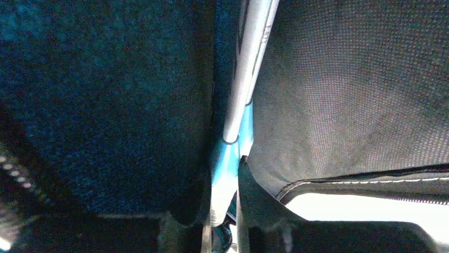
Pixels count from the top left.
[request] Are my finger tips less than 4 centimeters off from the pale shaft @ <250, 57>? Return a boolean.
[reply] False
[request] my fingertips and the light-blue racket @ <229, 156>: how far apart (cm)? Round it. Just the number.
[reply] 3
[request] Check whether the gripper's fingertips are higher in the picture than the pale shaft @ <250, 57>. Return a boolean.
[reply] False
